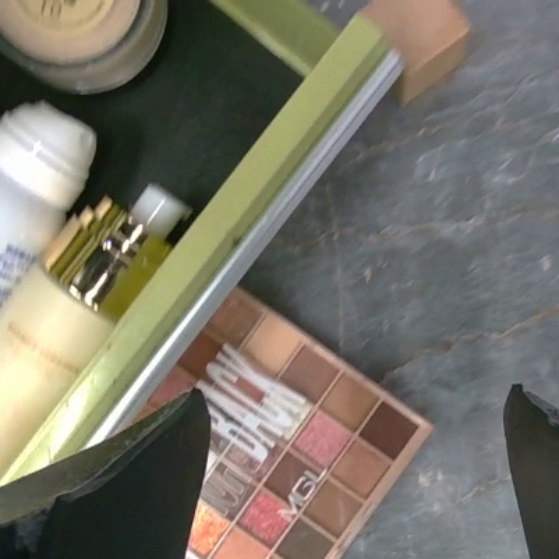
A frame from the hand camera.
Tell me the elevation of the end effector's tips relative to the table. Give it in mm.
97
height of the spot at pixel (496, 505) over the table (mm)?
0
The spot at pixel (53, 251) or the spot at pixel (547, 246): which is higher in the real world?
spot at pixel (53, 251)
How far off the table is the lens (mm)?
246
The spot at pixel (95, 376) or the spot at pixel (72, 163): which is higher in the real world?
spot at pixel (95, 376)
